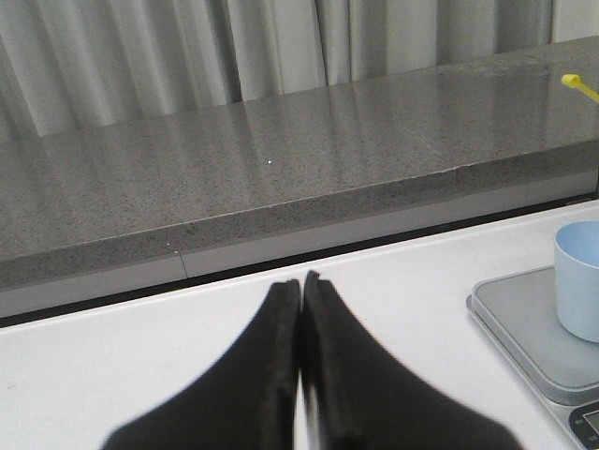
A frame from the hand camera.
[request] I'd like to know which is nearer the camera: the spot at [6, 24] or the spot at [86, 427].
[reply] The spot at [86, 427]
[request] Which has the lower depth value, the scale at pixel [533, 328] or the spot at [579, 120]?
[reply] The scale at pixel [533, 328]
[request] Taking depth into account, what's the distance between the scale at pixel [533, 328] and the spot at [551, 206]?
[reply] 30.9 cm
[request] Is the spot at [461, 150] set back farther from the camera than the spot at [435, 37]?
[reply] Nope
[request] what's the real distance the spot at [461, 150] to the spot at [127, 259]
[reply] 46.9 cm
